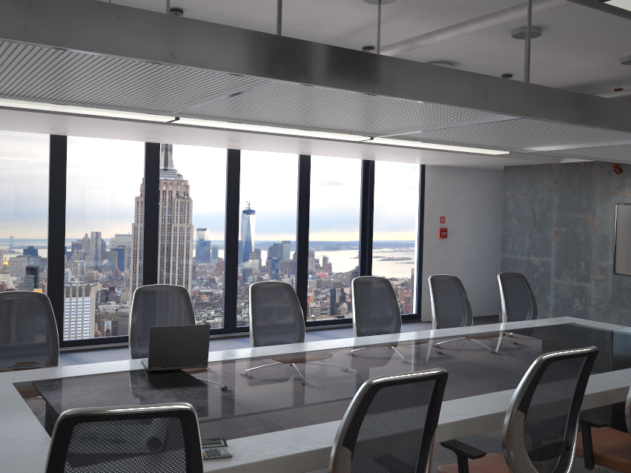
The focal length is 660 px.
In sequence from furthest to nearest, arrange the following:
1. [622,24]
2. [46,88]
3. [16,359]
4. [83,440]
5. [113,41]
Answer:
1. [622,24]
2. [16,359]
3. [46,88]
4. [113,41]
5. [83,440]

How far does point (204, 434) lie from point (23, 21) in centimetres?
181

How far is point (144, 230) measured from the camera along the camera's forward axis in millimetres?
8223

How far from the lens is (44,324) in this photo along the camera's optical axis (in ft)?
13.8

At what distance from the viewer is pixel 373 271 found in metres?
10.3

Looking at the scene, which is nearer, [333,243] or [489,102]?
[489,102]

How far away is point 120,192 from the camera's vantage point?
8043 millimetres

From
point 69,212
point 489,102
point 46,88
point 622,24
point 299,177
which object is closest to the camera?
point 46,88

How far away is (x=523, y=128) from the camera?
435 cm

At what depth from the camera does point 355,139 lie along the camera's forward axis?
636 centimetres

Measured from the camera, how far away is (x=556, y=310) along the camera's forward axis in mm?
9687

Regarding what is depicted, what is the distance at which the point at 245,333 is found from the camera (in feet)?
29.7

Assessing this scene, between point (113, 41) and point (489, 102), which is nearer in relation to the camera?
point (113, 41)

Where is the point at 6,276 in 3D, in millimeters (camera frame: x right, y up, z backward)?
(-3512, -459, -7364)

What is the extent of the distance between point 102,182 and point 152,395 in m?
5.03

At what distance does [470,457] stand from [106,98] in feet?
8.46

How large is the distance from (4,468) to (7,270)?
216 inches

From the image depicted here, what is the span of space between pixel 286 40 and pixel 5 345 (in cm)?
266

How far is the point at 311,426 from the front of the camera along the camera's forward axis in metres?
3.02

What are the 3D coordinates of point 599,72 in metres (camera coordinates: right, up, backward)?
(3.12, 1.81, -7.30)

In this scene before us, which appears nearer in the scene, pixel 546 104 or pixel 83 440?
pixel 83 440

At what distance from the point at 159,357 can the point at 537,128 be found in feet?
9.23

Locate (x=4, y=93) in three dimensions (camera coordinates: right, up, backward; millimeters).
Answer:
(-1635, 753, -3385)
